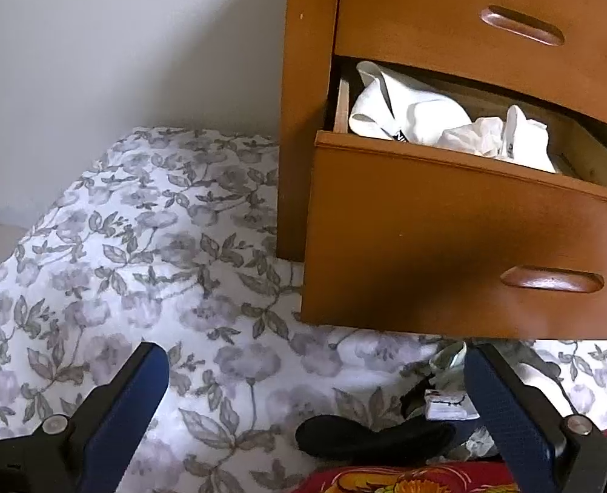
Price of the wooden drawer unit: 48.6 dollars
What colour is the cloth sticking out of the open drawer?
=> White
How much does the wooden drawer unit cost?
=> 48.6 dollars
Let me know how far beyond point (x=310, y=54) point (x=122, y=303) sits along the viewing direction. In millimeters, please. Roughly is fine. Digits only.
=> 98
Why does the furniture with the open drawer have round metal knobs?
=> It doesn't have round metal knobs; its drawers have elongated recessed handles.
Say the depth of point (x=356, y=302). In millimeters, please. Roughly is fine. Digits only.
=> 260
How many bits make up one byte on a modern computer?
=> Eight bits
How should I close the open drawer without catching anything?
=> Tuck the fabric fully down inside first, then push the front in gently and evenly.
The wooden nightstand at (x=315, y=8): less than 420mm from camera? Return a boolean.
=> True
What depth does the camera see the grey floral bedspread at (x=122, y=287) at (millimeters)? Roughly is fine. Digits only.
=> 440
